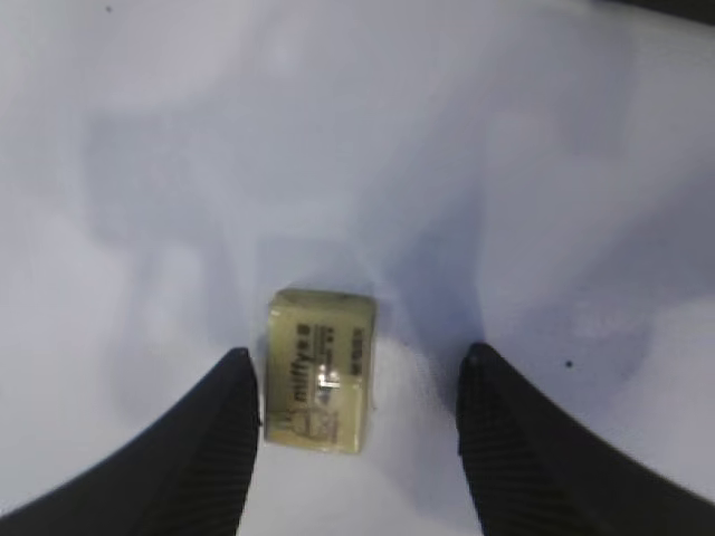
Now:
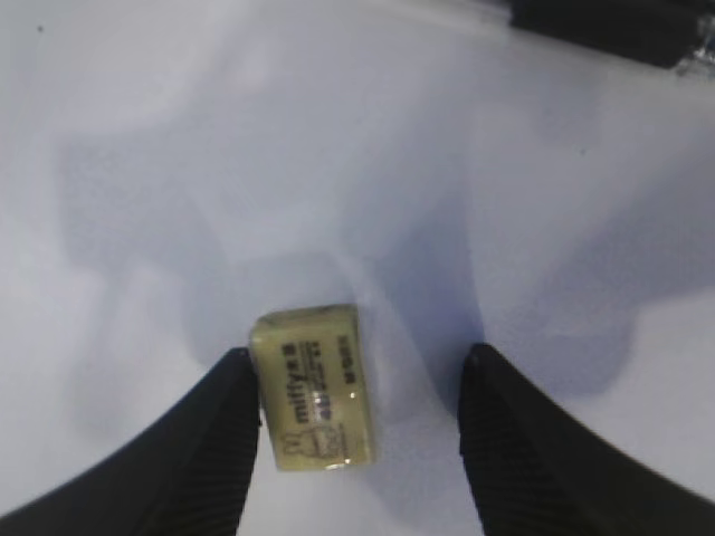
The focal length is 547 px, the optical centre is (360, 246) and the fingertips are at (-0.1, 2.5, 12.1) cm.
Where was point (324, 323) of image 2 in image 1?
[343, 312]
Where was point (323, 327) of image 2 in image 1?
[341, 316]
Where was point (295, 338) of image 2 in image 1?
[312, 320]
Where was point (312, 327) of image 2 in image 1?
[331, 313]
